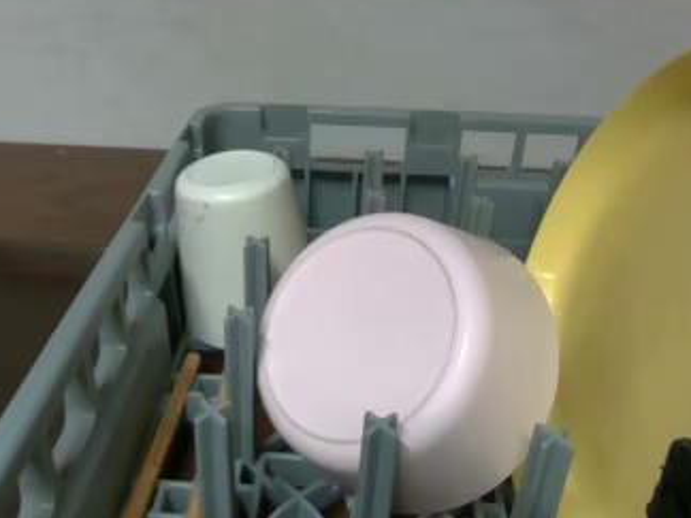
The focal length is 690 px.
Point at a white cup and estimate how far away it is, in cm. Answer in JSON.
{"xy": [408, 318], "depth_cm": 23.9}
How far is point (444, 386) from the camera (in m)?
0.224
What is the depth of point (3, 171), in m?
0.582
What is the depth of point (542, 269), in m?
0.328
